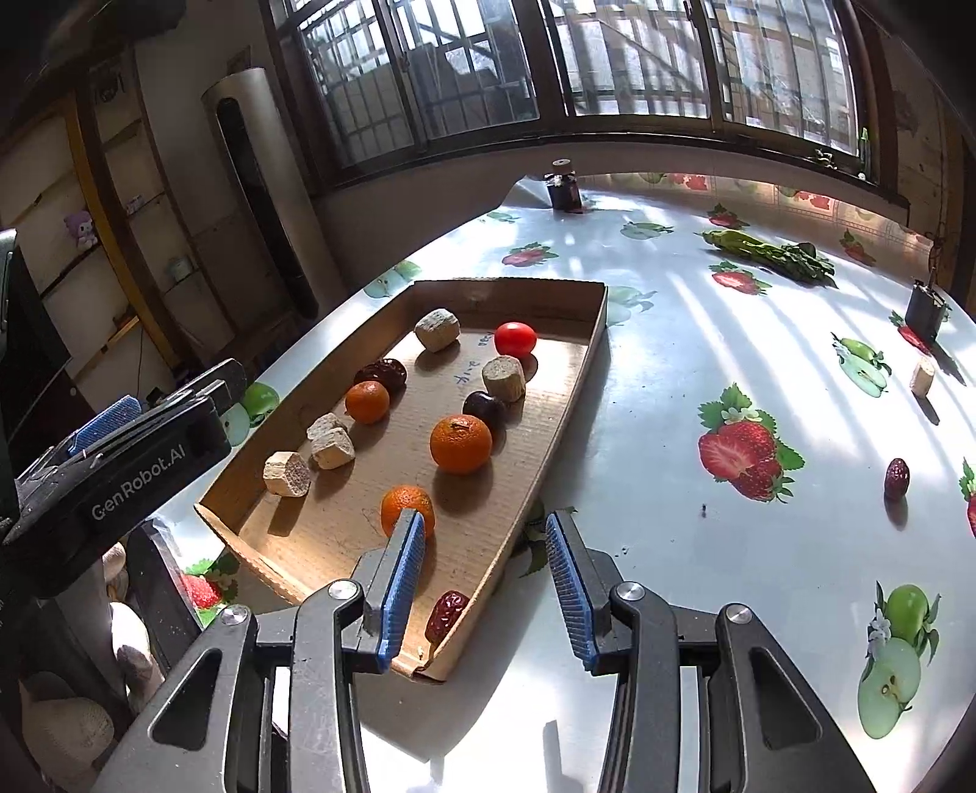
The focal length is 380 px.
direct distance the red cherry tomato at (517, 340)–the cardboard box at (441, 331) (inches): 2.8
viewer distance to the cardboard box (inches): 12.1
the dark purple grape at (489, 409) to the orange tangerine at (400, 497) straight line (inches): 3.2
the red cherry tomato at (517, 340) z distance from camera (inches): 10.8
